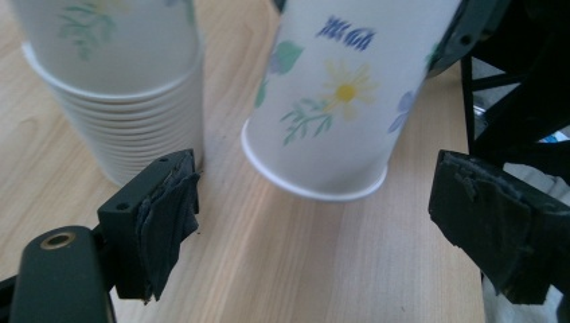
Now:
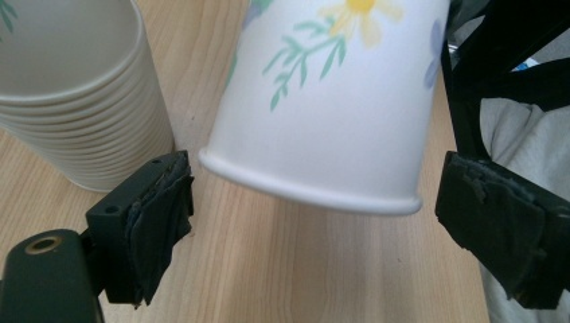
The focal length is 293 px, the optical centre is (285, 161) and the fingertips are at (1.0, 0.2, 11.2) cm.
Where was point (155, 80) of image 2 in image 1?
[201, 98]
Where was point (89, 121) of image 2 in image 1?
[137, 124]
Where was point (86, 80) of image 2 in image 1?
[145, 88]
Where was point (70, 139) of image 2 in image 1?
[118, 135]
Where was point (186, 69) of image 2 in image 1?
[226, 92]
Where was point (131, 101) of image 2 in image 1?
[177, 112]
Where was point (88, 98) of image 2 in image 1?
[142, 104]
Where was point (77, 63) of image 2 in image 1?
[142, 74]
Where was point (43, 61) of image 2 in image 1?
[117, 67]
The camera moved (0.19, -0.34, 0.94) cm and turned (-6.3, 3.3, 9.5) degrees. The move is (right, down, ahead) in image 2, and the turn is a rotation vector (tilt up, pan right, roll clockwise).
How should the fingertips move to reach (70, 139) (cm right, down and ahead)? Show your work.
Same point in image 1: (118, 135)
Lens distortion: small
Without the rotation = (118, 135) rotated by (6.3, -3.3, -9.5) degrees = (88, 132)
Shift in x = 88 − 70 = 18 px
Pixels from centre = 88 − 285 = -197 px
Depth = (focal length × move right − pixels from centre × move ahead) / shift = (293 × 0.19 − (-197) × 0.94) / 18 = (55.67 − (-185.18)) / 18 = 240.85 / 18 = 13.4 cm
Right of the camera = (x − centre x) × depth / focal length = (70 − 285) × 13.4 / 293 = -9.8 cm
Down from the camera = (y − centre y) × depth / focal length = (139 − 161) × 13.4 / 293 = -1.0 cm
From the fingertips = (right, down, depth) − fingertips = (-9.8, -1.0, 13.4) − (1.0, 0.2, 11.2) = (-10.8, -1.2, 2.2) cm
Between the fingers? no
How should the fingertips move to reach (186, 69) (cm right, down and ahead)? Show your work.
Same point in image 1: (226, 92)
Lens distortion: small
Without the rotation = (226, 92) rotated by (6.3, -3.3, -9.5) degrees = (192, 69)
Shift in x = 192 − 186 = 6 px, too small to triangulate
Depth ≈ 23.5 cm
Right of the camera = (x − centre x) × depth / focal length = (186 − 285) × 23.5 / 293 = -7.9 cm
Down from the camera = (y − centre y) × depth / focal length = (69 − 161) × 23.5 / 293 = -7.4 cm
From the fingertips = (right, down, depth) − fingertips = (-7.9, -7.4, 23.5) − (1.0, 0.2, 11.2) = (-8.9, -7.6, 12.3) cm
Between the fingers? no
